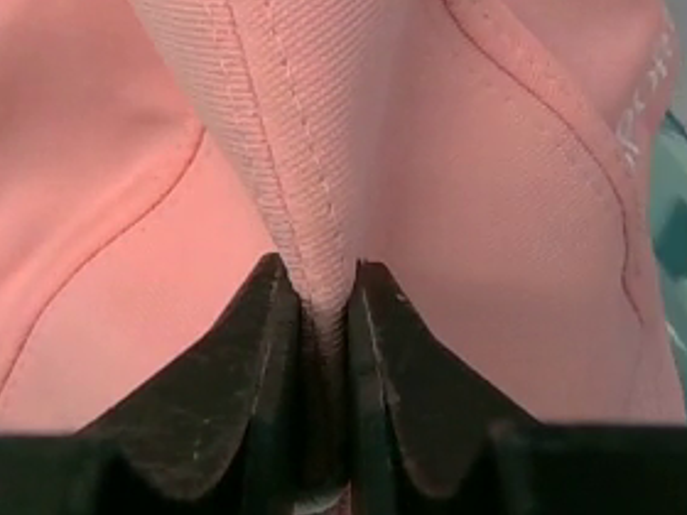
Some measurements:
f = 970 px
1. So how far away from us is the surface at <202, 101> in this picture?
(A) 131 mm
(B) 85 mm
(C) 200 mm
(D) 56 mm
(A) 131 mm
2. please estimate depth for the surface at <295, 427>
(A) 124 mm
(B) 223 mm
(A) 124 mm
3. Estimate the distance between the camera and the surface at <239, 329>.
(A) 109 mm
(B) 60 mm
(A) 109 mm
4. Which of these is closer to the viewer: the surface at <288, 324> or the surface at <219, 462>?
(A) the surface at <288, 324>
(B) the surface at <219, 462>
(B) the surface at <219, 462>
